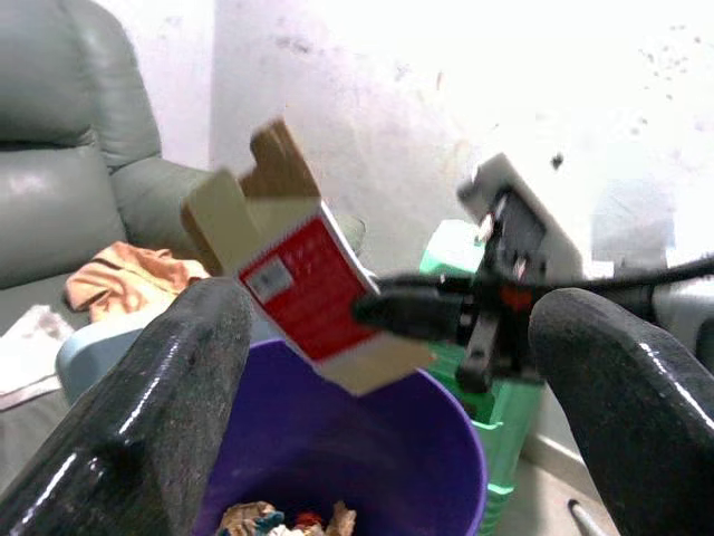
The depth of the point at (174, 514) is 6.6 cm.
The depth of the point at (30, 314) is 72.9 cm.
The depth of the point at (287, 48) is 124.7 cm.
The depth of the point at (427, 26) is 104.2 cm.
